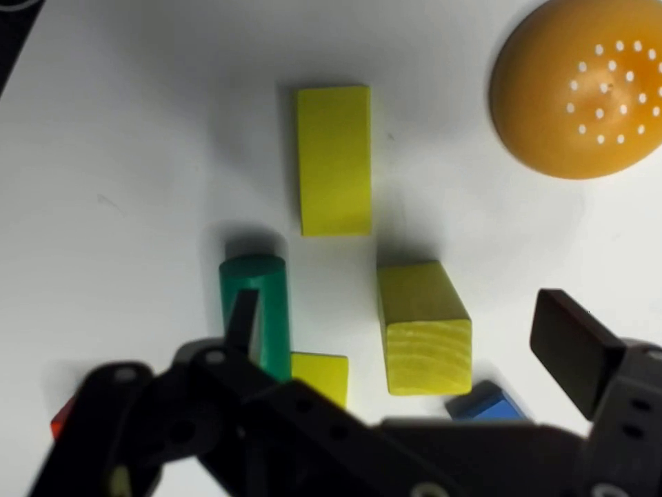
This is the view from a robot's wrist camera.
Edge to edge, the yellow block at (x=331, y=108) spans 2.6 cm.
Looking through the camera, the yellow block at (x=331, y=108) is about 18.0 cm away.
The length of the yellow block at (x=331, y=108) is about 5.4 cm.
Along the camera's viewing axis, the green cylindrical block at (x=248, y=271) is 19.9 cm out.
